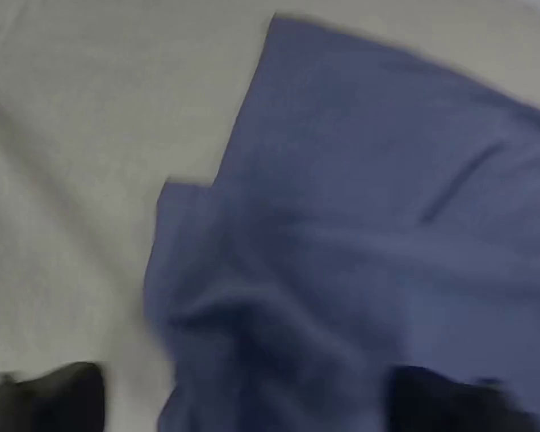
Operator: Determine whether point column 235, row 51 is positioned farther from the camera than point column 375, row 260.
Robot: Yes.
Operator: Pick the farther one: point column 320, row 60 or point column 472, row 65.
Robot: point column 472, row 65
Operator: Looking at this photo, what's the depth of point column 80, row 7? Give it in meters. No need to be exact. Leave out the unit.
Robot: 0.30
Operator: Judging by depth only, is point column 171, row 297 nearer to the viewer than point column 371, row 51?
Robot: Yes.
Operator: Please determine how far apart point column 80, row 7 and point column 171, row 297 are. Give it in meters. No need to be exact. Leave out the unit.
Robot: 0.38
